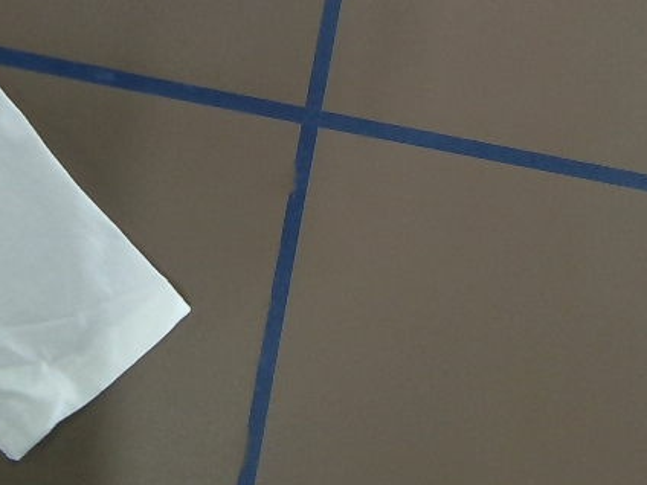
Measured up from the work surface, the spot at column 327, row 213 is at zero millimetres.
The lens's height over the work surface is four hundred six millimetres.
